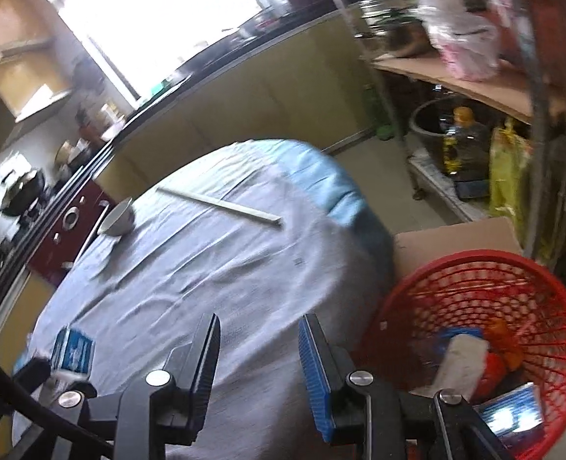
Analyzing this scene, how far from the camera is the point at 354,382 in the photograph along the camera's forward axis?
0.07m

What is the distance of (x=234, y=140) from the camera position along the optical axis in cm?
152.4

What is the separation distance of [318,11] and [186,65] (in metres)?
0.74

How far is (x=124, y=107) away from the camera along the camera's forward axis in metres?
1.79

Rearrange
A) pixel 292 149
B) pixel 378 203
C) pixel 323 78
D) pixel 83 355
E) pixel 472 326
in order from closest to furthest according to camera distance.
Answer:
pixel 472 326, pixel 83 355, pixel 292 149, pixel 378 203, pixel 323 78

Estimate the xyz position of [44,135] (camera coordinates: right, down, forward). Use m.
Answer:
(-1.635, -0.690, 1.540)

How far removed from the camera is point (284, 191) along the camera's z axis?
42.8 cm

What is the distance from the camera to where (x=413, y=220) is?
108.2cm

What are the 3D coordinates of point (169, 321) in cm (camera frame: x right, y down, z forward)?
(-15.0, 12.2, 36.8)

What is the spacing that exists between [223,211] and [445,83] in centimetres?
52.0

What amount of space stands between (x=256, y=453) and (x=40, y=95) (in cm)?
202.5

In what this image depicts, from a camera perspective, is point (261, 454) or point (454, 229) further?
point (454, 229)

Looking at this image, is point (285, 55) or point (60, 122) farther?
point (60, 122)

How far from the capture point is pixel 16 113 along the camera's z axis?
3.345 feet

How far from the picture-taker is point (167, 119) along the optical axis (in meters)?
1.42

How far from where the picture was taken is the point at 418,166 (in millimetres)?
974

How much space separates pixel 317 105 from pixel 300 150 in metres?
1.08
